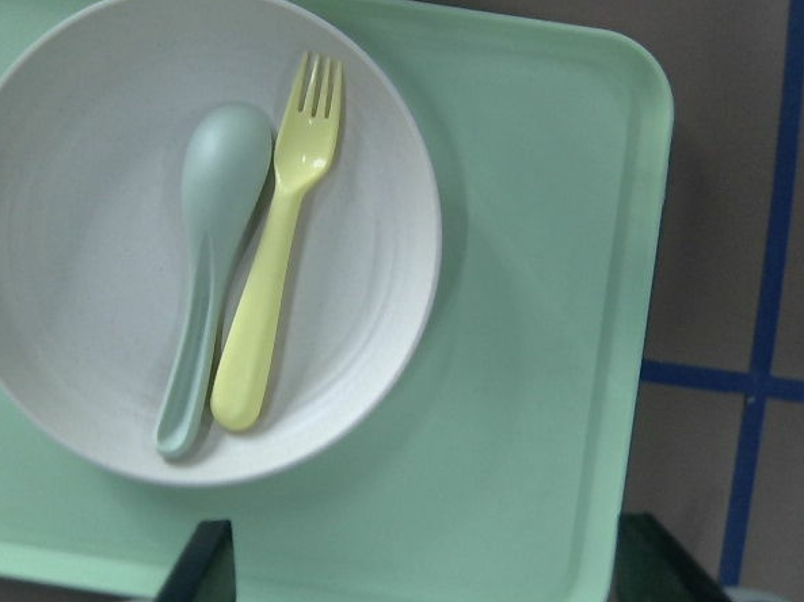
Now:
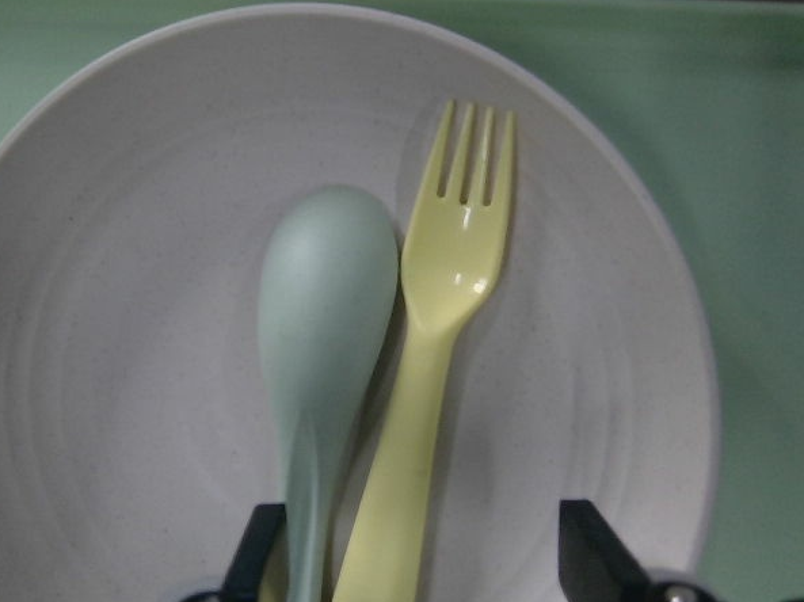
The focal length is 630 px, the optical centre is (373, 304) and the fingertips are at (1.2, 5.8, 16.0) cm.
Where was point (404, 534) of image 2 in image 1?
[266, 318]
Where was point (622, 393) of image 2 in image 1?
[400, 236]
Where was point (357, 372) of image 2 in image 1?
[240, 210]
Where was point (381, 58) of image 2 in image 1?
[265, 23]
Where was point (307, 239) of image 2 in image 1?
[214, 129]
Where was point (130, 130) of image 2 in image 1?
[106, 56]
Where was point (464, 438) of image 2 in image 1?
[307, 263]
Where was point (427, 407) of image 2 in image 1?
[284, 236]
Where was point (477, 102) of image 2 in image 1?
[322, 54]
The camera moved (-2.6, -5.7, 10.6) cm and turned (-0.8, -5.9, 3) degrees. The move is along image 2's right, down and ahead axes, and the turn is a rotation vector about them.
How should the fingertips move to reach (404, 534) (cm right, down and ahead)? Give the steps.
In image 1: (266, 318)
Lens distortion: small
Without the rotation = (266, 318) rotated by (0.8, 5.9, -3) degrees = (332, 313)
Disparity in y = 313 - 534 = -221 px
Pixels from centre = 313 - 304 = 9 px
Depth = (focal length * move down - pixels from centre * move ahead) / disparity = (630 * (-5.7) - 9 * 10.6) / (-221) = (-3591 - 95.4) / (-221) = -3686.4 / (-221) = 16.7 cm
Right of the camera = (x - centre x) * depth / focal length = (404 - 373) * 16.7 / 630 = 0.8 cm
Down from the camera = (y - centre y) * depth / focal length = (534 - 304) * 16.7 / 630 = 6.1 cm
From the fingertips = (right, down, depth) - fingertips = (0.8, 6.1, 16.7) - (1.2, 5.8, 16.0) = (-0.4, 0.3, 0.7) cm
Would closing now pinch that exact spot? maybe
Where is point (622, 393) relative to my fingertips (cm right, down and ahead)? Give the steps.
In image 1: (400, 236)
Lens distortion: small
Without the rotation = (400, 236) rotated by (0.8, 5.9, -3) degrees = (462, 223)
Disparity in y = 223 - 393 = -170 px
Pixels from centre = 223 - 304 = -81 px
Depth = (focal length * move down - pixels from centre * move ahead) / disparity = (630 * (-5.7) - (-81) * 10.6) / (-170) = (-3591 - (-858.6)) / (-170) = -2732.4 / (-170) = 16.1 cm
Right of the camera = (x - centre x) * depth / focal length = (622 - 373) * 16.1 / 630 = 6.4 cm
Down from the camera = (y - centre y) * depth / focal length = (393 - 304) * 16.1 / 630 = 2.3 cm
From the fingertips = (right, down, depth) - fingertips = (6.4, 2.3, 16.1) - (1.2, 5.8, 16.0) = (5.2, -3.5, 0.1) cm
Would closing now pinch that exact spot? no
